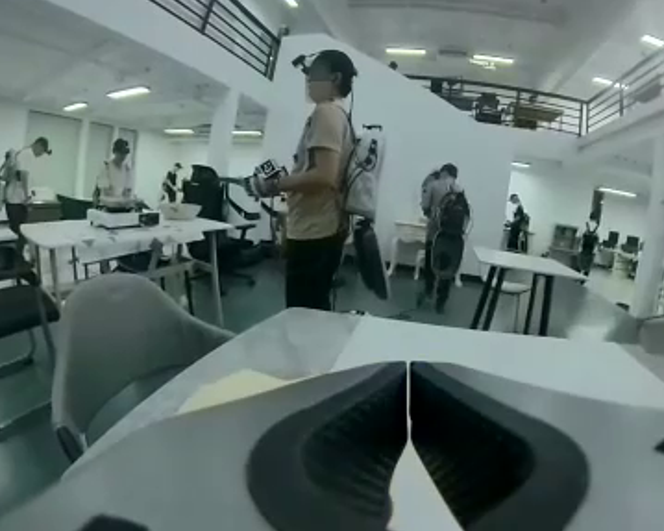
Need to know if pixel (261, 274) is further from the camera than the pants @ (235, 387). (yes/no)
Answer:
Yes
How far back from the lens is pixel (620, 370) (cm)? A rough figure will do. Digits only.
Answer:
41
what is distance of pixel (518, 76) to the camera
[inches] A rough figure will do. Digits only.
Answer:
227
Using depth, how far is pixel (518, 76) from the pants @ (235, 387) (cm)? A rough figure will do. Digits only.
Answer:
949
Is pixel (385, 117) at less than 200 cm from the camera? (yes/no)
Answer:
No
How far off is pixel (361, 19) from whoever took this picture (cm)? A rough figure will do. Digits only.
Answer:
585
